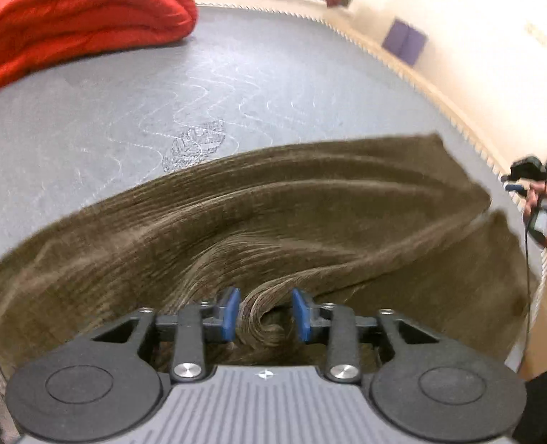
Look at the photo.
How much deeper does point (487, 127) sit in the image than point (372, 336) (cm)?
83.8 centimeters

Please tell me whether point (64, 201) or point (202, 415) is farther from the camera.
point (64, 201)

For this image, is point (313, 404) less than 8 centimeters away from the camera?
yes

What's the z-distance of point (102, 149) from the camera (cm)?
29.8 centimeters

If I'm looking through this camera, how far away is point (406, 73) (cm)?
92.5 centimeters

